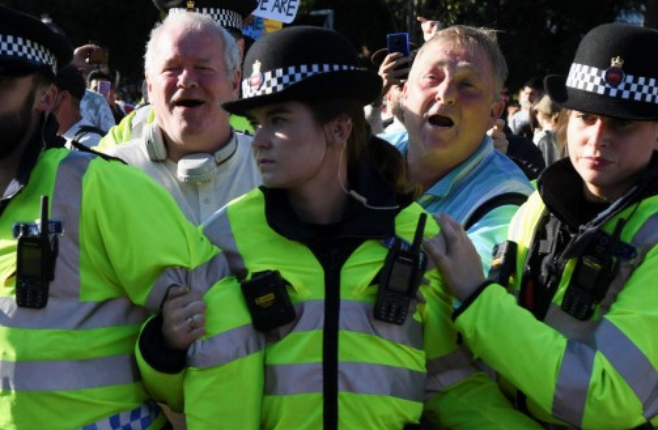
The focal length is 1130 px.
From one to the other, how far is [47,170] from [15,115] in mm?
179

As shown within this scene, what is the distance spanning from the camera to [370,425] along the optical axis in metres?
2.99

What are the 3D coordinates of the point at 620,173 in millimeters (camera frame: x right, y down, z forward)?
(801, -116, 3136)

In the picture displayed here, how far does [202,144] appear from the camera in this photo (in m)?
4.34

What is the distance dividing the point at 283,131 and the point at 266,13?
540cm

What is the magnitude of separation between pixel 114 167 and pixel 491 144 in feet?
5.03

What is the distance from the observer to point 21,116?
3131 mm

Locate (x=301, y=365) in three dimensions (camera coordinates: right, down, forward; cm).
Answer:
(-7, 39, 296)

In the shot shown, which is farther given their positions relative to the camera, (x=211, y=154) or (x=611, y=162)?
(x=211, y=154)

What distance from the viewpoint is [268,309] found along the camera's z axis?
2.93 meters

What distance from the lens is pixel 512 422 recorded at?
125 inches

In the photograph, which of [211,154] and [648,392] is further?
[211,154]

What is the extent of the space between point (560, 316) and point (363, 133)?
2.48 ft

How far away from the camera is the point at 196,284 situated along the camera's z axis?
3052 millimetres

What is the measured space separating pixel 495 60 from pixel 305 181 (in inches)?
49.0

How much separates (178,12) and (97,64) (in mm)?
7437

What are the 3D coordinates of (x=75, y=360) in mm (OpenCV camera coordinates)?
(-684, 391, 3029)

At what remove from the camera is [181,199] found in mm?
4355

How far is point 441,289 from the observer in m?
3.16

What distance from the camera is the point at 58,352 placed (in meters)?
3.01

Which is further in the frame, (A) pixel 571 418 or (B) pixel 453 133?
(B) pixel 453 133
